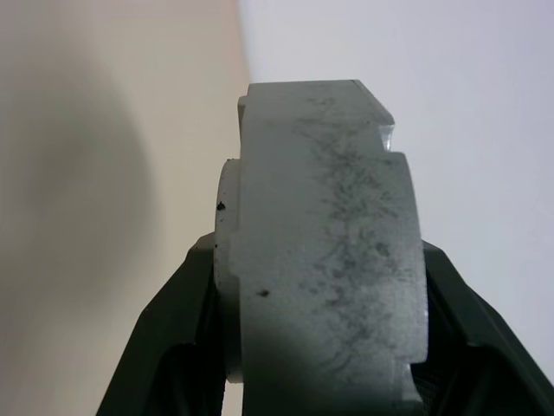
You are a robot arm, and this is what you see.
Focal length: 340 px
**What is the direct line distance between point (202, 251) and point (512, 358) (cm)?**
Around 6.2 cm.

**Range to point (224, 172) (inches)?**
Around 3.3 in.

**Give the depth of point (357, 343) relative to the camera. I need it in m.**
Around 0.056 m.

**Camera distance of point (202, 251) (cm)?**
Around 7.7 cm.

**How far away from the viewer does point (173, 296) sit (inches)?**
Around 2.6 in.

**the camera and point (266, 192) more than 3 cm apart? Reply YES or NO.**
YES.

